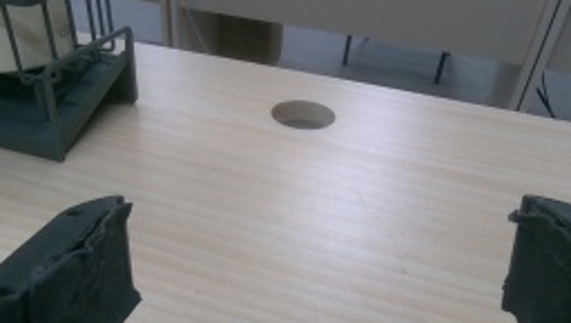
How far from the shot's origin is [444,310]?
0.22m

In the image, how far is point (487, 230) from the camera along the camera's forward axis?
27.9 cm

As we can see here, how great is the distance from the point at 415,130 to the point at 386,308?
19.0cm

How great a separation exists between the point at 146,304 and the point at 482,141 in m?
0.28

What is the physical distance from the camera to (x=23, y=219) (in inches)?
10.04

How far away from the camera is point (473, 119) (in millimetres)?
406

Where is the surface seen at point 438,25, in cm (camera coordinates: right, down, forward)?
(46.3, -41.2, 150.6)

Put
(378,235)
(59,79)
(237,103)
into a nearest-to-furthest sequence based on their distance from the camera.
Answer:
(378,235)
(59,79)
(237,103)

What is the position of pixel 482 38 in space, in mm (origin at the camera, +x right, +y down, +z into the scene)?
(594, -368, 1494)

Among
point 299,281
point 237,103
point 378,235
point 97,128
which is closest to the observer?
point 299,281

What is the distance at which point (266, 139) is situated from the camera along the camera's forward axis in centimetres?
35.0

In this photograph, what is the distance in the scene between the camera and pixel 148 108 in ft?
1.24

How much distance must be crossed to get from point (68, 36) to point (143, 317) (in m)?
0.20

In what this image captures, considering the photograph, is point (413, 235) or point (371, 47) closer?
point (413, 235)

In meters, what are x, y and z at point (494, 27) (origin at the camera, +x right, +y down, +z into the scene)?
(0.615, -0.393, 1.465)

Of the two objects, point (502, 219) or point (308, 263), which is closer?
point (308, 263)

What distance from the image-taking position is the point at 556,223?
0.288 feet

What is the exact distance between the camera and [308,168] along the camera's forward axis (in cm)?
32.0

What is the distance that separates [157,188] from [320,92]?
0.624 ft

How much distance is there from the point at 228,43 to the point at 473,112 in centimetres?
178.7

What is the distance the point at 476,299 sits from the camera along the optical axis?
23.2 centimetres

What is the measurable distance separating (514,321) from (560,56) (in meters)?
1.46

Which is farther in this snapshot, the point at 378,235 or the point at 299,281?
the point at 378,235
